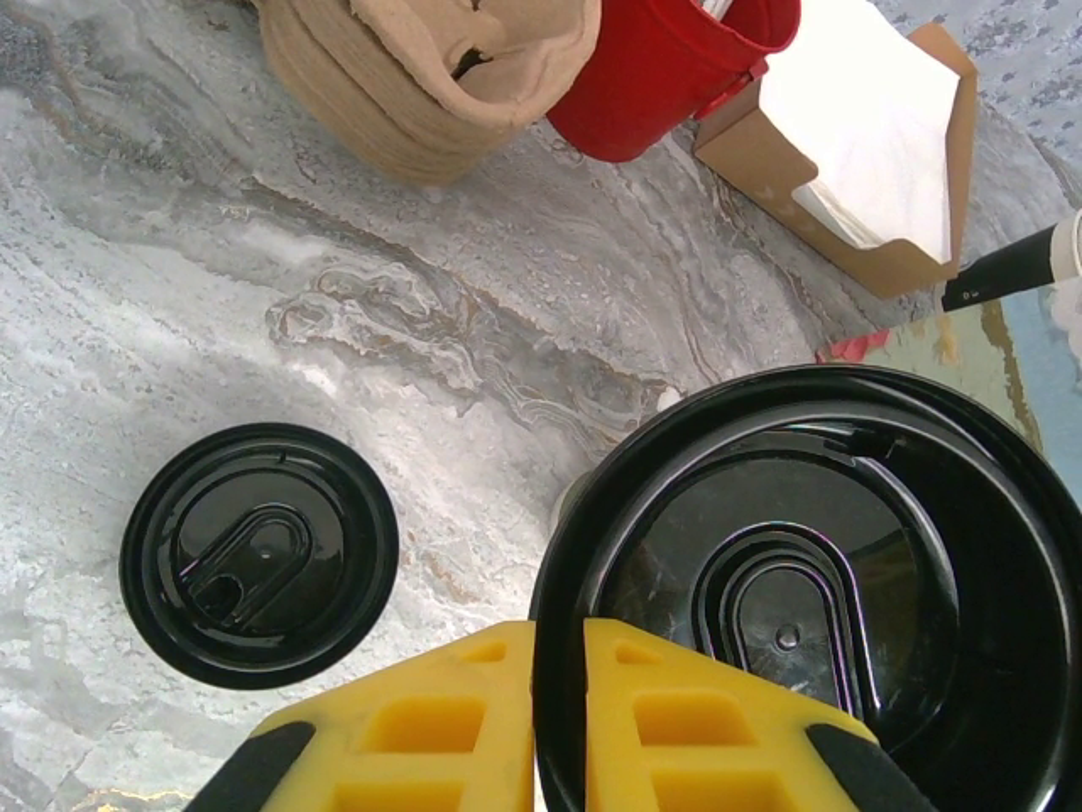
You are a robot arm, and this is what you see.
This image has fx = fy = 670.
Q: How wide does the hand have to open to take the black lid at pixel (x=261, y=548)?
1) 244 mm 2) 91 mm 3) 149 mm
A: 2
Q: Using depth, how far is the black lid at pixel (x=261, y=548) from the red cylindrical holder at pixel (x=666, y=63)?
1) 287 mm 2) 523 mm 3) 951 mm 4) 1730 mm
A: 1
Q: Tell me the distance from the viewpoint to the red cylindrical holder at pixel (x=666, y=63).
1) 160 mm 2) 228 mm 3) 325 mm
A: 3
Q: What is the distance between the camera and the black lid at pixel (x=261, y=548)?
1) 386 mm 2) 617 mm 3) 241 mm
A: 3
